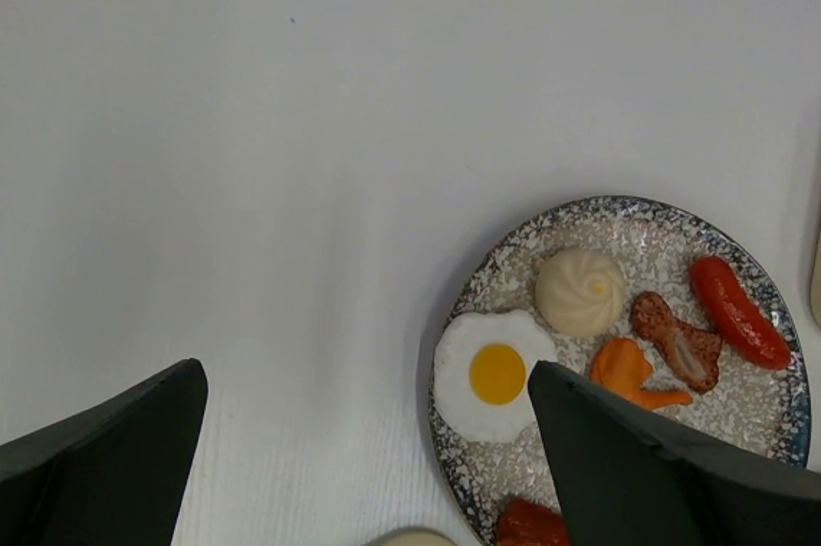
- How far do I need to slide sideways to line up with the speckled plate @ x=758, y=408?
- Right by 10.7 in
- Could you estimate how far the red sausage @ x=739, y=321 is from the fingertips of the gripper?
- Approx. 13.3 in
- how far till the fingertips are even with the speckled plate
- Approx. 4.7 in
